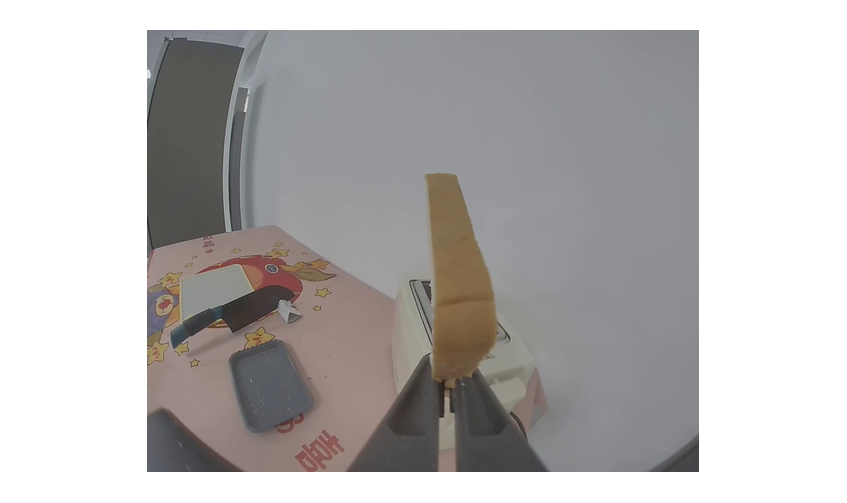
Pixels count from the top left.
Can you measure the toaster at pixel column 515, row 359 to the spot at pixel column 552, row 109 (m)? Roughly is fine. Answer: 0.37m.
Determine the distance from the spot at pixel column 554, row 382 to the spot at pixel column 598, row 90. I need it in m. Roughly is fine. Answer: 0.54m.
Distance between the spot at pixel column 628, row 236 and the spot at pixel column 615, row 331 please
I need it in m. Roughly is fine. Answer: 0.17m.
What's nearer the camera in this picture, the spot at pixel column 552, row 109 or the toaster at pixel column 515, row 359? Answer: The toaster at pixel column 515, row 359.
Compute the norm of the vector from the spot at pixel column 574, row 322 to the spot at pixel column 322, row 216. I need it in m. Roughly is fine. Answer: 0.72m.
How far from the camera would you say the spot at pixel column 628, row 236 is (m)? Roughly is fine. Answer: 0.23m.
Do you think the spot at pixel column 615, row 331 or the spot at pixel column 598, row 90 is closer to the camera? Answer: The spot at pixel column 598, row 90.
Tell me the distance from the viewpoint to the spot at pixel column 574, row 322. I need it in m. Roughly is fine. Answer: 0.29m.
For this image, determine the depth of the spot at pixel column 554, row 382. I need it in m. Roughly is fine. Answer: 0.32m.
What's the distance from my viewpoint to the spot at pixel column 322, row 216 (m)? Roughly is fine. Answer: 0.64m.
